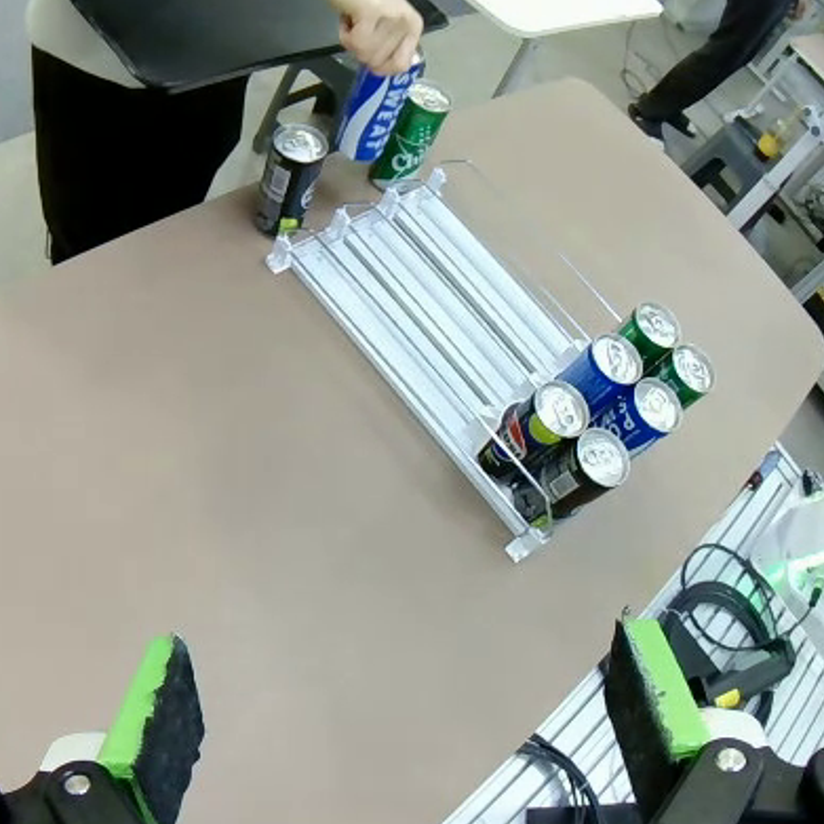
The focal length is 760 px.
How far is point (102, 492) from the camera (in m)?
0.594
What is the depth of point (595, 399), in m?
0.641
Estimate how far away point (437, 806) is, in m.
0.563
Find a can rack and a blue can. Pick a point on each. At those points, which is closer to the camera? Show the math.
Can rack: pixel (447, 315), depth ≈ 77.2 cm
Blue can: pixel (643, 412), depth ≈ 61.4 cm
Compare the depths: 61.4 < 77.2
Answer: blue can
